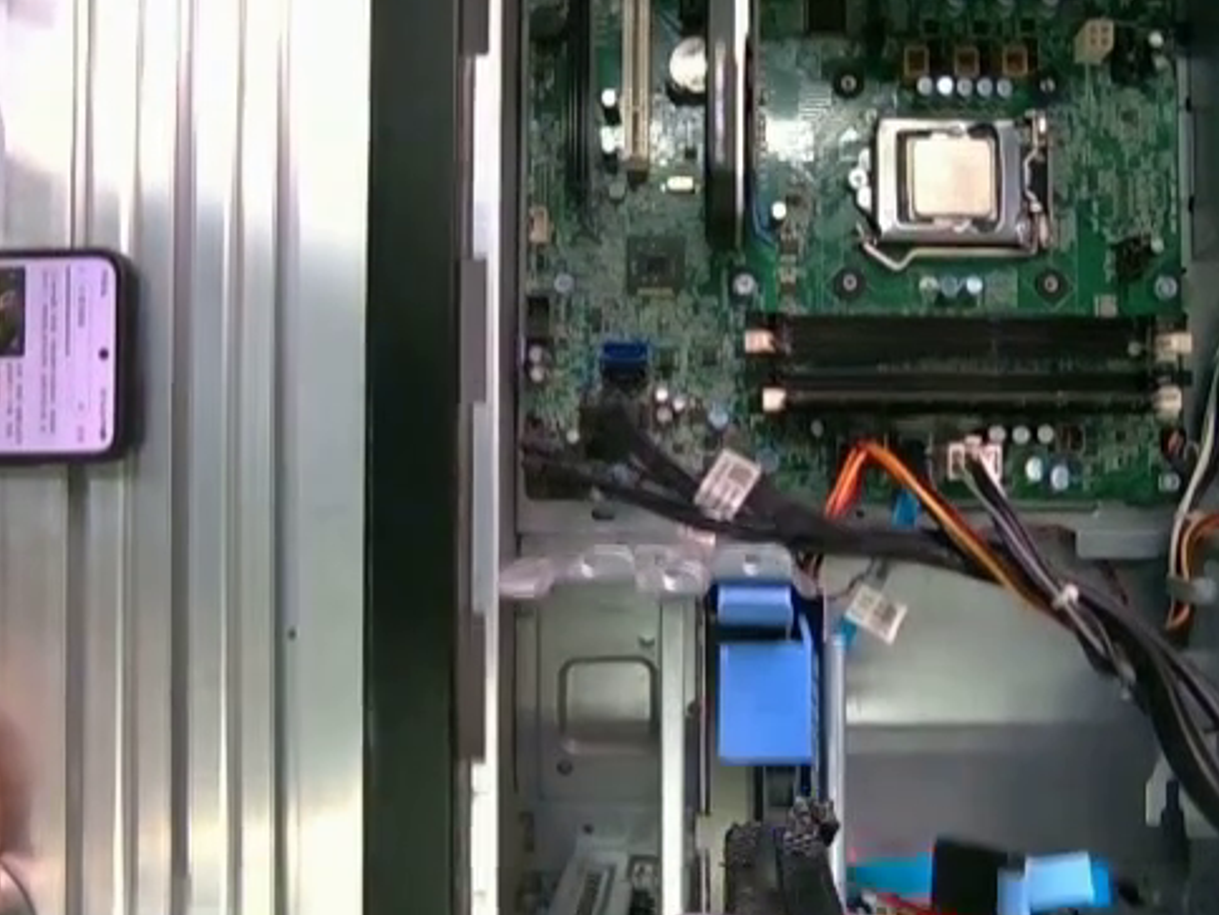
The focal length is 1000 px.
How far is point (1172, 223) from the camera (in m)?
0.371
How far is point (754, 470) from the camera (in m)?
0.290
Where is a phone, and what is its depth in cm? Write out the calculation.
Position in the image: (18, 331)
Opposite edges: (22, 250), (22, 462)
Span in pixels = 462 - 250 = 212 px
Real span ≈ 7.9 cm
Distance from the camera = focal length · real span / span in pixels = 1000 · 7.9 / 212 = 37.3 cm
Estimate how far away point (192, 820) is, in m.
0.379
